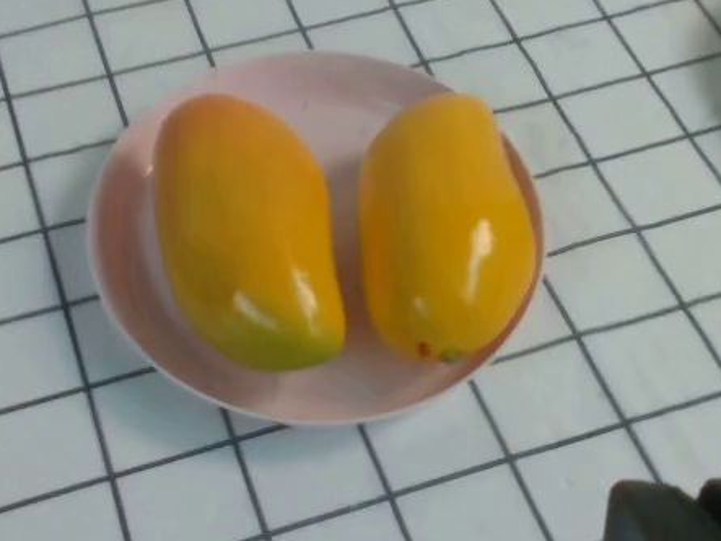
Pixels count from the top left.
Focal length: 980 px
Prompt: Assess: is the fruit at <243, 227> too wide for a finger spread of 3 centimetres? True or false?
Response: true

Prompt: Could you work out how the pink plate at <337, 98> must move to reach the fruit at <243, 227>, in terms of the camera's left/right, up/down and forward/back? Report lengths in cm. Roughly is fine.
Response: left 4 centimetres, down 7 centimetres and back 10 centimetres

